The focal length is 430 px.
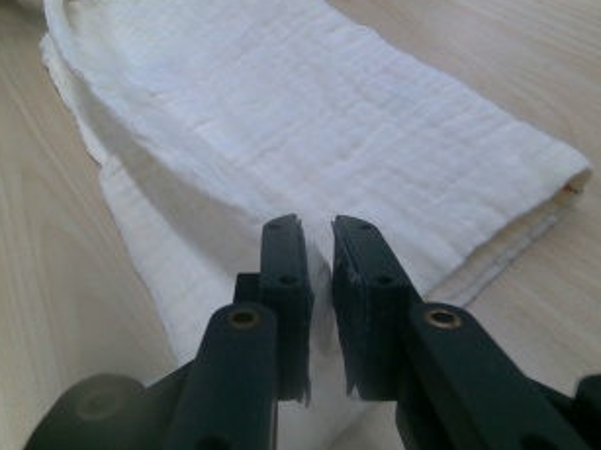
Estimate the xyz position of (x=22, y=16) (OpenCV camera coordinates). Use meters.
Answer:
(-0.190, -0.143, 0.279)

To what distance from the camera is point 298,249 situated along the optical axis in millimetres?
86

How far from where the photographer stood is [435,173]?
14.3cm

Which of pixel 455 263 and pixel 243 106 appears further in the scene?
pixel 243 106

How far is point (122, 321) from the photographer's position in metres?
0.146

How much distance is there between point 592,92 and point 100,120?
21.3 cm

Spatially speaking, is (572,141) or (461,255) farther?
(572,141)

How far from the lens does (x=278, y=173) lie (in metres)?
0.161

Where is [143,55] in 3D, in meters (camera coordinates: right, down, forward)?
(-0.082, -0.089, 0.219)

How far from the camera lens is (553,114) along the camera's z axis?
0.169 m

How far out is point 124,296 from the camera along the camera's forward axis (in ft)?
0.497

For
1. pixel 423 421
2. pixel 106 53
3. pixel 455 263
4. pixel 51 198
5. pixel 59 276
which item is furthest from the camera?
pixel 106 53

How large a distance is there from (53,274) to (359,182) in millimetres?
122

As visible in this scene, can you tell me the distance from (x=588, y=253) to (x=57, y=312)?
0.596ft

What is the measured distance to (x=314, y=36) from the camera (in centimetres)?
20.3

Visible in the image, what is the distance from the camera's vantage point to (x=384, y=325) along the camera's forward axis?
7.3cm

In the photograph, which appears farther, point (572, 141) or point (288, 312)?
point (572, 141)

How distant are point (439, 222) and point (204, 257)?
0.074 metres

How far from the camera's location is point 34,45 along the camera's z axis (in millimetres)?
256

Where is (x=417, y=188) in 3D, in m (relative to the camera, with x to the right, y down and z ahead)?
(0.038, -0.012, 0.140)

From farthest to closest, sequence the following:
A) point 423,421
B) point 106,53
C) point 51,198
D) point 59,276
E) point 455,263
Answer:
point 106,53 → point 51,198 → point 59,276 → point 455,263 → point 423,421

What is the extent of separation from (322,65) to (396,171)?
72 mm

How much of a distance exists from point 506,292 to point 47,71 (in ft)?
0.849
